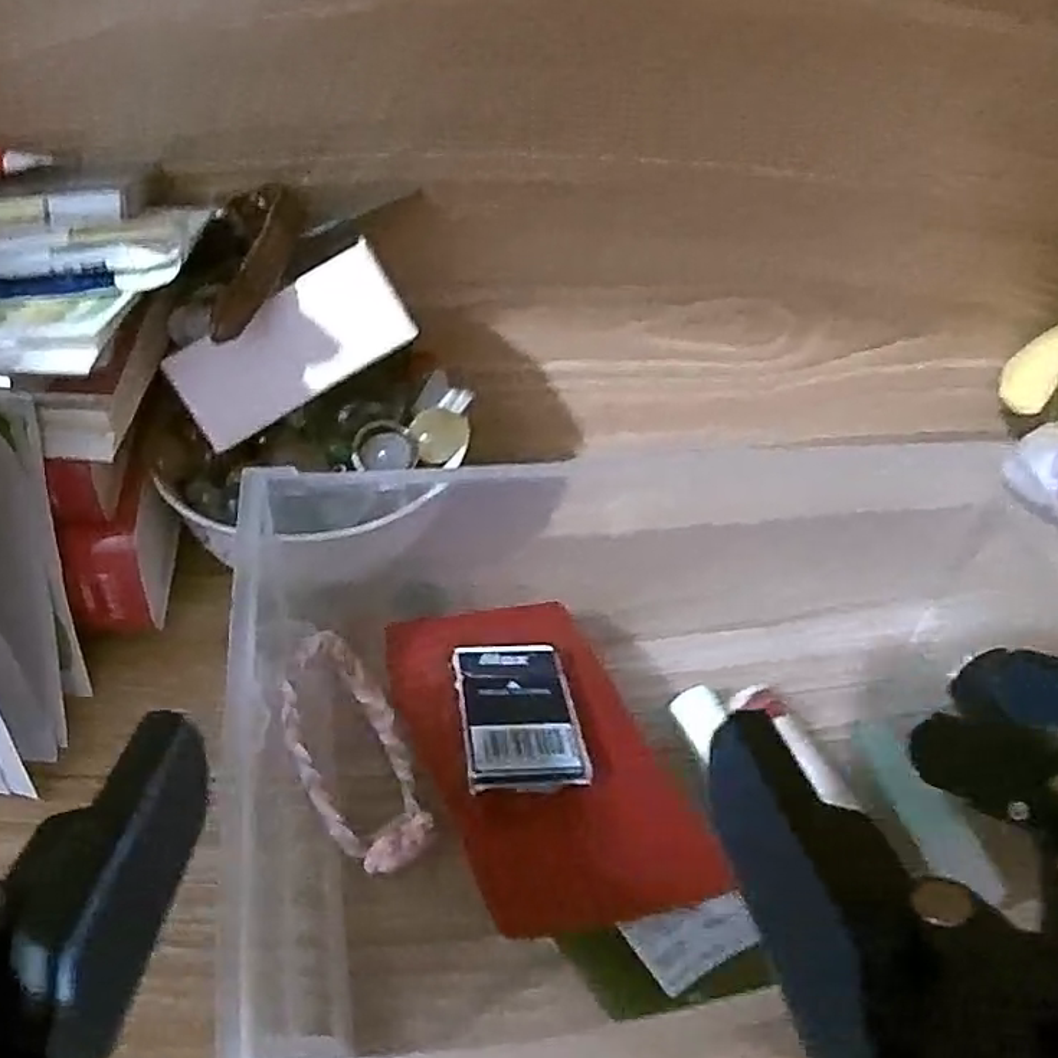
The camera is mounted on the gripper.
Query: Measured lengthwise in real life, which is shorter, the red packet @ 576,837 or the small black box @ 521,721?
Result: small black box
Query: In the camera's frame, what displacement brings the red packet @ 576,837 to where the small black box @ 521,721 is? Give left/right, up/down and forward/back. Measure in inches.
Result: left by 0.4, up by 0.8, forward by 1.0
